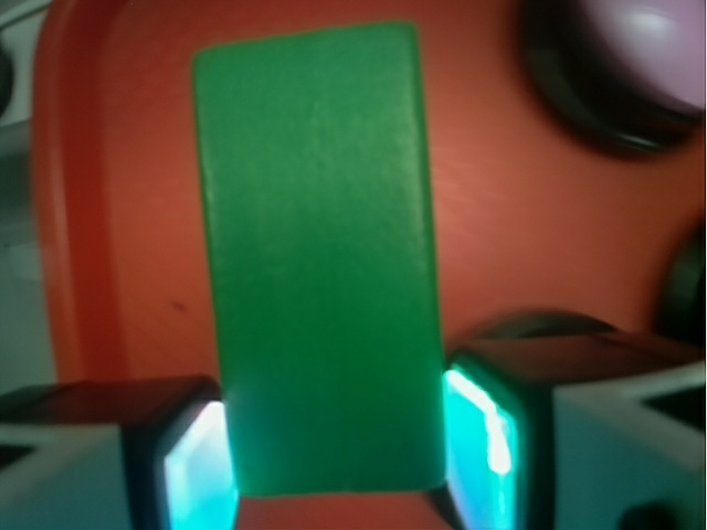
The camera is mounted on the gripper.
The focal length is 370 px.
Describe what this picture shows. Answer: A green rectangular block sits between the two jaws of a gripper above a reddish-orange surface, with a black-based, pinkish-topped round object at the upper right.
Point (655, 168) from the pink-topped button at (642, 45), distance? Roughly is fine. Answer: approximately 50 mm
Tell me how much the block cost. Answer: Can't tell from the photo.
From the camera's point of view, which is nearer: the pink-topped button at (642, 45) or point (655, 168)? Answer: the pink-topped button at (642, 45)
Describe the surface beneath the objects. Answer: It is a reddish-orange surface with a raised edge on the left, like a tray.
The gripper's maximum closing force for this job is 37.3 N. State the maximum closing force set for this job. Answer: 37.3 N
